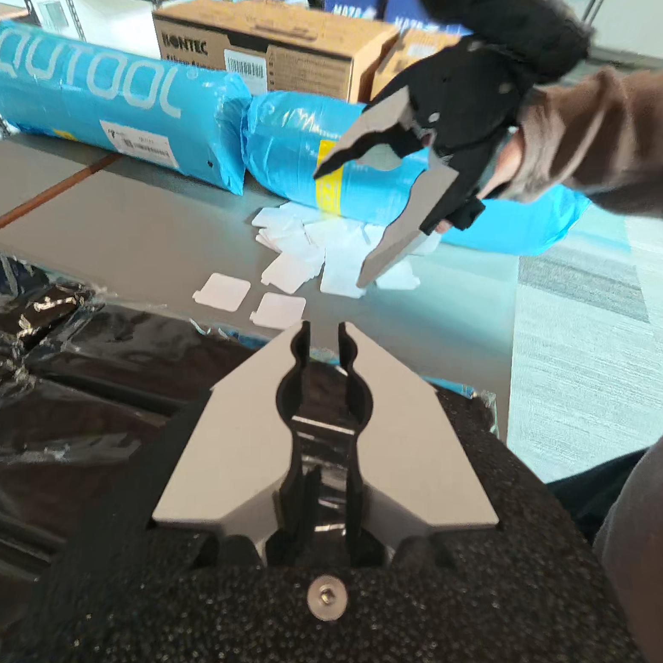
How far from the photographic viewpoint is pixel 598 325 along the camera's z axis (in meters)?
1.571

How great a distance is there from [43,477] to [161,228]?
1.022 ft

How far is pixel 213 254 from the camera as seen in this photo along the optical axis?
0.405 metres

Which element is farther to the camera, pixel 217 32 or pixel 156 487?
pixel 217 32

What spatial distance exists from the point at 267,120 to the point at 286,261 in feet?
0.510

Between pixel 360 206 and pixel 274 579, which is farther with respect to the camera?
pixel 360 206

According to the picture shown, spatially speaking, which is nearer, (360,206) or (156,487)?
(156,487)

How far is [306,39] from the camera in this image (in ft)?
1.482

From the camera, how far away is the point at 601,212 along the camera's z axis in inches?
88.59

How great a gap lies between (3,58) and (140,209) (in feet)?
0.872

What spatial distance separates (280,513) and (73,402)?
25.3 centimetres

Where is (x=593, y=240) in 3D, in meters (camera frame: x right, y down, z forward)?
(1.475, -0.495, 2.021)

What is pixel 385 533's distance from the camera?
6.8cm

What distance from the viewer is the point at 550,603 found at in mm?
50

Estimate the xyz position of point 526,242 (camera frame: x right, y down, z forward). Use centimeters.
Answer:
(21.9, -9.7, 40.1)

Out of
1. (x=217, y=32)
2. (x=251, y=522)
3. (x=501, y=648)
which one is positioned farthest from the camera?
(x=217, y=32)

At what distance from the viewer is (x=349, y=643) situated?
42 millimetres

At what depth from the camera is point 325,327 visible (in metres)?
0.350

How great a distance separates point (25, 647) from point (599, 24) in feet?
22.721

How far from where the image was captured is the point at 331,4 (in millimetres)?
1015

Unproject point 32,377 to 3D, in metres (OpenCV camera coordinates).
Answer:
(-0.232, 0.037, 0.258)

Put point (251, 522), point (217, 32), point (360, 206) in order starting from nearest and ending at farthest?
1. point (251, 522)
2. point (360, 206)
3. point (217, 32)

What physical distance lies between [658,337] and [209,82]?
1987 mm
